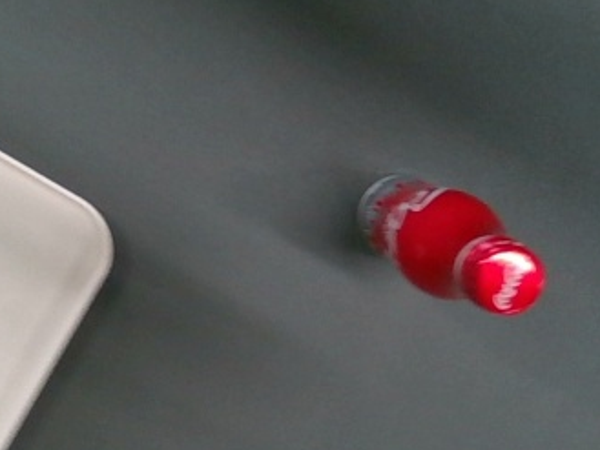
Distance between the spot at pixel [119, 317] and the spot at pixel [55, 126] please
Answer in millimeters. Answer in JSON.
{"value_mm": 120}
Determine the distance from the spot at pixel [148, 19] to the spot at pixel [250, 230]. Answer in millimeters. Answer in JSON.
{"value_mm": 137}
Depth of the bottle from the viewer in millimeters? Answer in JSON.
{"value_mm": 291}
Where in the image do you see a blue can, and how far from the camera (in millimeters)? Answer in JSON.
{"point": null, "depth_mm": null}
